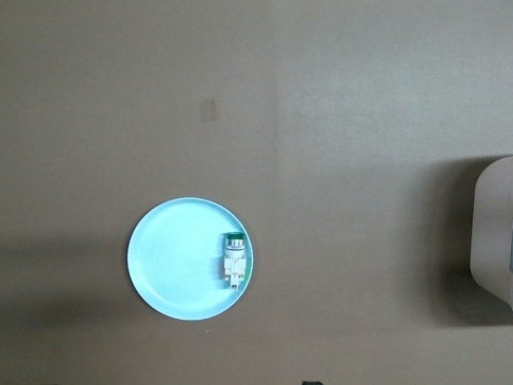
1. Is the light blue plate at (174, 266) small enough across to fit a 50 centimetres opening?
yes
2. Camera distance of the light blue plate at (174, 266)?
Somewhere near 61.7 centimetres.
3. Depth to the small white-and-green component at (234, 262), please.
58.4 centimetres.
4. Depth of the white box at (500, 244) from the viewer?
About 50.9 centimetres.
